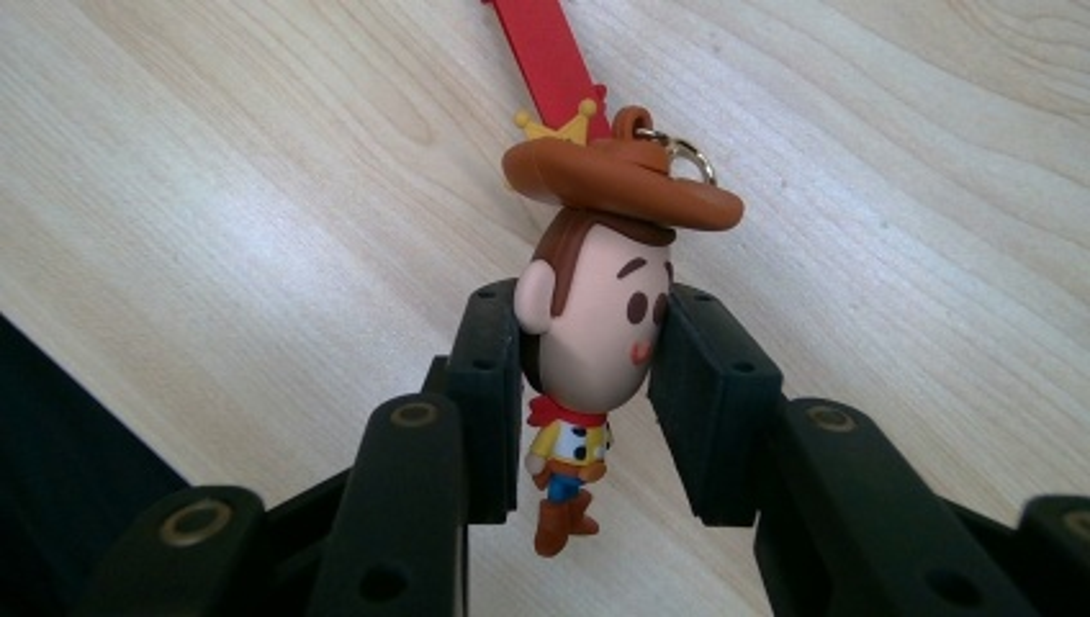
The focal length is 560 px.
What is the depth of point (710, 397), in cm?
7.7
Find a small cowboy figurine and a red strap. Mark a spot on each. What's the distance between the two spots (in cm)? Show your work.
Small cowboy figurine: pixel (592, 289), depth ≈ 9.1 cm
Red strap: pixel (543, 44), depth ≈ 15.6 cm
Offset across the image ≈ 7.1 cm
Depth offset = 15.6 - 9.1 = 6.5 cm
Straight-line distance = sqrt(offset across the image^2 + depth offset^2) = sqrt(7.1^2 + 6.5^2) = 9.6 cm
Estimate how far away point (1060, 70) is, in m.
0.167
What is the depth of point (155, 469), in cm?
21.4
